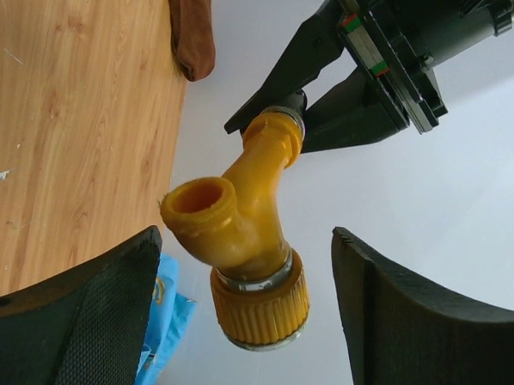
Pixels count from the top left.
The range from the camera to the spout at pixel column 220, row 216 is 9.1 centimetres.
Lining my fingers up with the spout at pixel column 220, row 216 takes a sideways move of 0.4 centimetres left.
